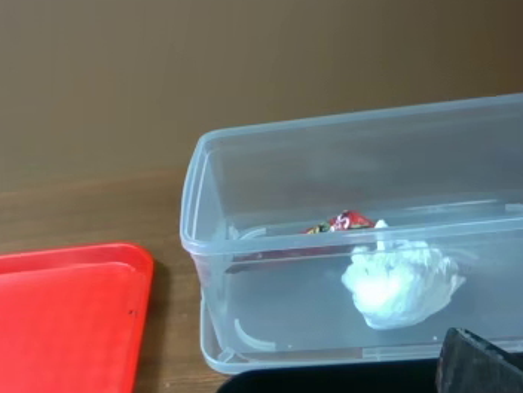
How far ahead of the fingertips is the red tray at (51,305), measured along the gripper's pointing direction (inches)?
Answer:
10.1 inches.
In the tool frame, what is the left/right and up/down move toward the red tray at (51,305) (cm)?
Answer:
Left: 13.6 centimetres, down: 20.5 centimetres.
